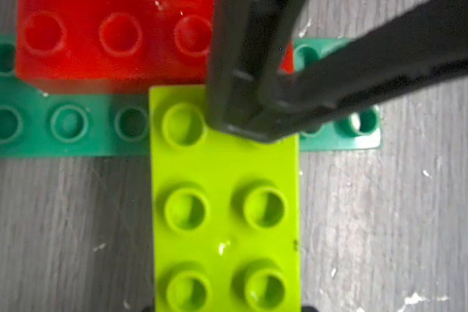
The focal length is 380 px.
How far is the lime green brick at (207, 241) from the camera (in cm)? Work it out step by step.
Real size ~ 3.1 cm
Edge pixels: (154, 243), (299, 239)
Size in pixels = sqrt((299 - 154)**2 + (243 - 239)**2) = 145 px
Depth = focal length * real size / size in pixels = 380 * 3.1 / 145 = 8.1 cm
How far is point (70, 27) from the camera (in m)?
0.09
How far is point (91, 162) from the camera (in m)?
0.12
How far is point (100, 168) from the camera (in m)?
0.12
